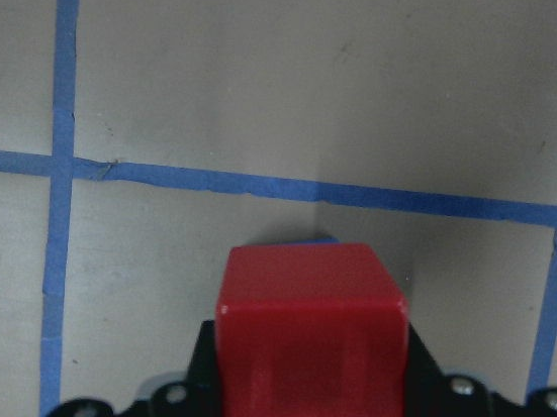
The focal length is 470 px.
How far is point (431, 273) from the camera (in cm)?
22.3
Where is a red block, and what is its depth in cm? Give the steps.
Pixel: (312, 320)
Edge pixels: (216, 330), (407, 330)
Size in pixels = 407 − 216 = 191 px
True size ≈ 5.0 cm
Distance = focal length × true size ÷ size in pixels = 470 × 5.0 ÷ 191 = 12.3 cm
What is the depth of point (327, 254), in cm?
15.5
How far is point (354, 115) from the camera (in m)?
0.21
